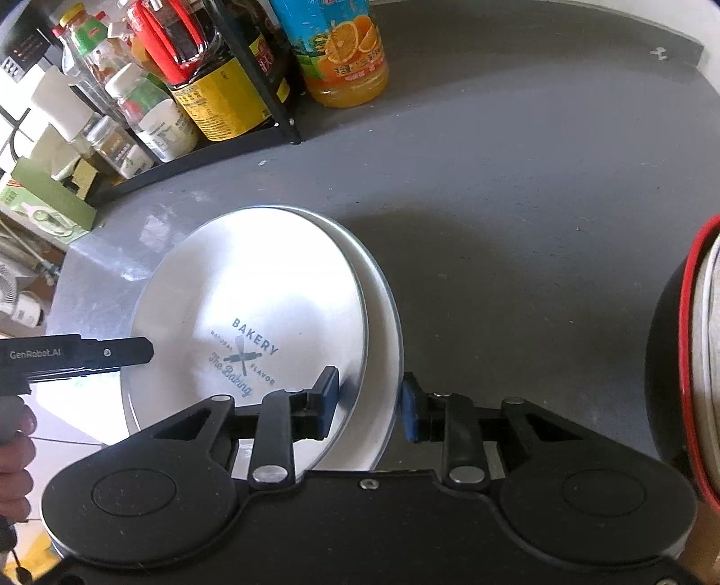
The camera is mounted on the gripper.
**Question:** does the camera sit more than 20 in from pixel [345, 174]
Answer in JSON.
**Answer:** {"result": false}

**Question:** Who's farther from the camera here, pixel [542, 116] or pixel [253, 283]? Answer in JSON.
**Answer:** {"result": "pixel [542, 116]"}

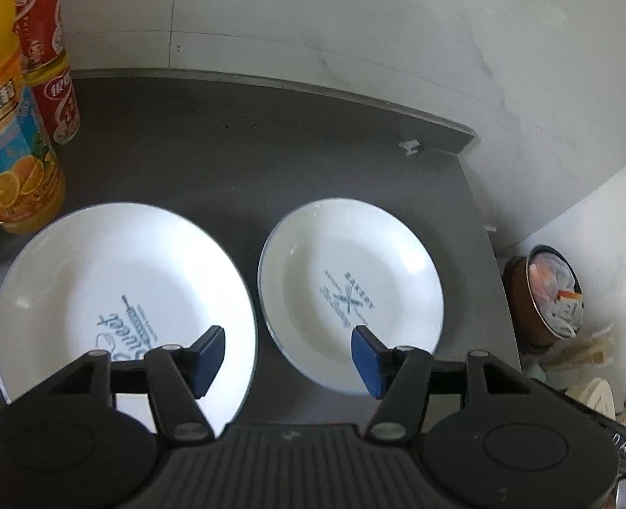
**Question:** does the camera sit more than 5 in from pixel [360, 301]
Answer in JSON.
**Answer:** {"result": true}

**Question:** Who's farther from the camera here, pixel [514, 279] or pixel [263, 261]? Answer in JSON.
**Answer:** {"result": "pixel [514, 279]"}

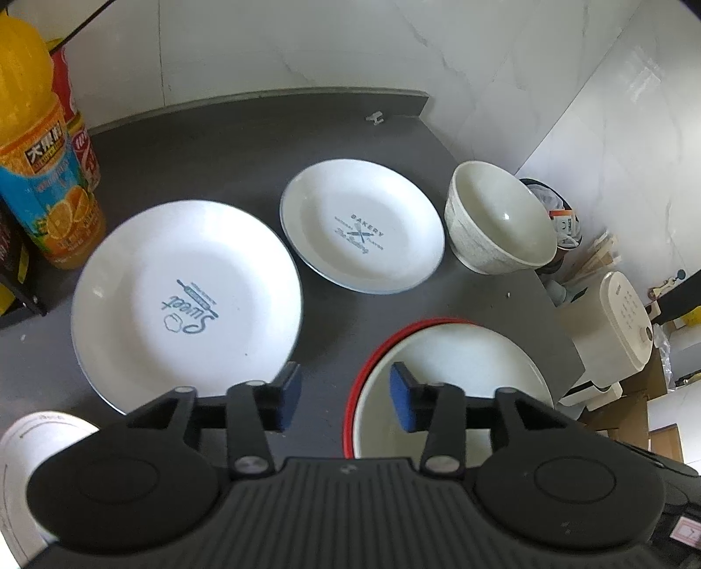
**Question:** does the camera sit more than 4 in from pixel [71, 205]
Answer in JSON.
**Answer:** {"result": true}

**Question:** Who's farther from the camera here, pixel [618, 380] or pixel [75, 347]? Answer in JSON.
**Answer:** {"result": "pixel [618, 380]"}

